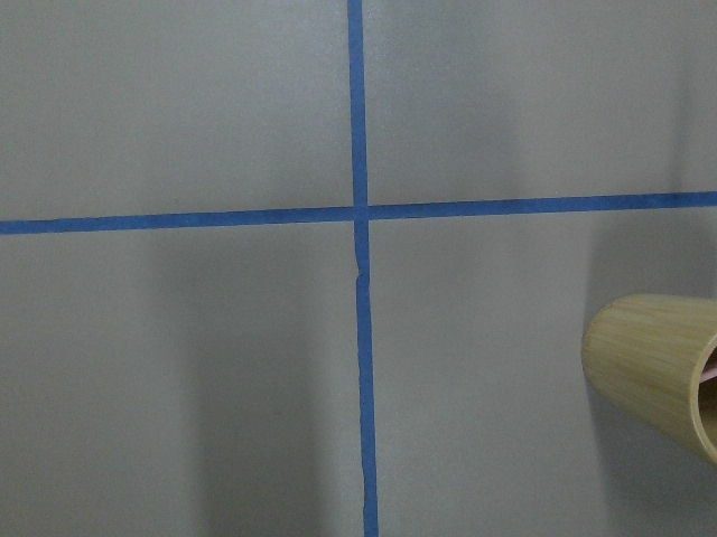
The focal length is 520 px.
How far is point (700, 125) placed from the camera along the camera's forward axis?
1.149ft

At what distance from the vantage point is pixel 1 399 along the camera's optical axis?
0.373m

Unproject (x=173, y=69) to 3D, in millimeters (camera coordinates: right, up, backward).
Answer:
(-132, 139, -365)

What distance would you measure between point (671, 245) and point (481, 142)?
147 mm

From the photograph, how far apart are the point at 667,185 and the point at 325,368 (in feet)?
0.872

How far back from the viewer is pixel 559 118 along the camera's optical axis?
1.163ft

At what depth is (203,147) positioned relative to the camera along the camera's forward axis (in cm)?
36.5

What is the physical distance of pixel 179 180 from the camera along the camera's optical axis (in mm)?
366

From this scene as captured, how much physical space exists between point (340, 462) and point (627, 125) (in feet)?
1.002

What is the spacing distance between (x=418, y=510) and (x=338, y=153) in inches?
10.06

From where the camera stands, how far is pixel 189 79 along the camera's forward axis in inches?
14.36

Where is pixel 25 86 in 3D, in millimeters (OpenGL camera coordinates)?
(-240, 129, -370)

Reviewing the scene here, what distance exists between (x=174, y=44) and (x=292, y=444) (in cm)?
29.5

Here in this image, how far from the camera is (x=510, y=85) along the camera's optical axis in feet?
1.167

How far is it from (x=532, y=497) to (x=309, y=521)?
15.6 cm

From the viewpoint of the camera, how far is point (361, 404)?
36.2cm

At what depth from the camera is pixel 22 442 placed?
373 mm

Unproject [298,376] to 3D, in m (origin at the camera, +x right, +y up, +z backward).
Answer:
(-0.043, -0.077, -0.364)
